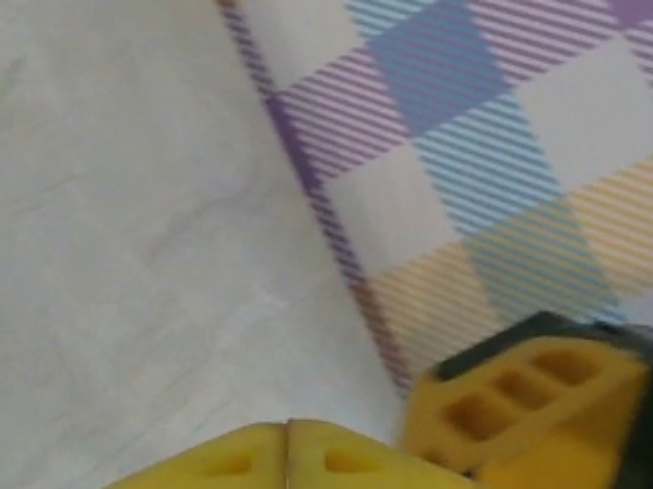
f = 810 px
Taking the spot at pixel <310, 479> as the reference, how far behind it is the spot at pixel <645, 350> in depth? The spot at pixel <645, 350> is 8.4 centimetres farther back.
Check which of the spot at pixel <238, 275> and the spot at pixel <56, 228> is farther from the camera. The spot at pixel <238, 275>, it's more distant.
How far apart, point to point, are the spot at pixel <392, 148> and the spot at pixel <310, 479>? My estimate is 59.2 centimetres.
Does the spot at pixel <392, 148> fall at a range of less than 30 centimetres from the camera? No.
What's the distance from my viewpoint to the spot at pixel <228, 70>? Its depth is about 59.8 centimetres.
